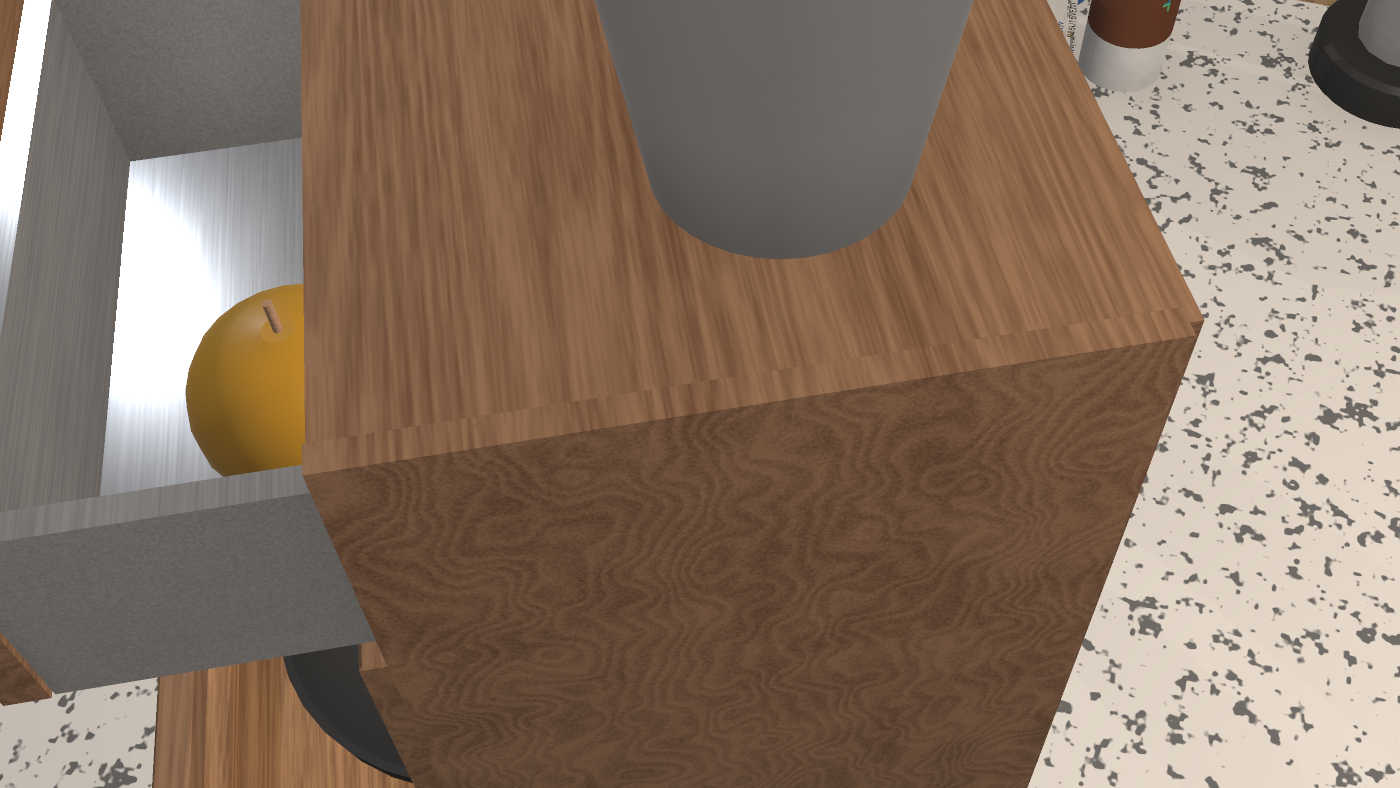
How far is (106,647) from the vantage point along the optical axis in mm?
362

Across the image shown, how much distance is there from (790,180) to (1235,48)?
2.969ft

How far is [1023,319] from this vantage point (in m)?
0.316

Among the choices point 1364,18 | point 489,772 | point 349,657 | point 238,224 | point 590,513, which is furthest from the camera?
point 1364,18

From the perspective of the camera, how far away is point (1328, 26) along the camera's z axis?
41.52 inches

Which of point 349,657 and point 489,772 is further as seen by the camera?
point 349,657

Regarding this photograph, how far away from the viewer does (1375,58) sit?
3.388 ft

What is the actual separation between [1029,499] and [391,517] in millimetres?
151

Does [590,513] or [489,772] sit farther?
[489,772]

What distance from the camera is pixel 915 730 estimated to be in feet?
1.488

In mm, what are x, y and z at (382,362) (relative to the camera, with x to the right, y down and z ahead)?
(-68, -7, 315)

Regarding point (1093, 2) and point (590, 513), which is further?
point (1093, 2)

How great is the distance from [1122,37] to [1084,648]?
0.461 meters

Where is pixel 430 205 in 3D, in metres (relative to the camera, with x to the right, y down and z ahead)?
(-0.063, -0.044, 0.342)

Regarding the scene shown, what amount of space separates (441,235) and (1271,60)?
0.916 meters

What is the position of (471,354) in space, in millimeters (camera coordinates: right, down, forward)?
(-49, -8, 315)

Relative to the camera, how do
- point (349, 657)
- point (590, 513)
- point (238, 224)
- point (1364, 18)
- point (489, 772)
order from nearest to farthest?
point (590, 513)
point (489, 772)
point (238, 224)
point (349, 657)
point (1364, 18)

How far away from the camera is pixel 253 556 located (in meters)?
0.342

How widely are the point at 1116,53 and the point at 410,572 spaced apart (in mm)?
849

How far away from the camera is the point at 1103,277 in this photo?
32.3cm

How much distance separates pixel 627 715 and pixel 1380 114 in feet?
2.773

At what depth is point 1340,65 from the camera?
103.4 centimetres

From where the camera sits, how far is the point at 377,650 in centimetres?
39.2
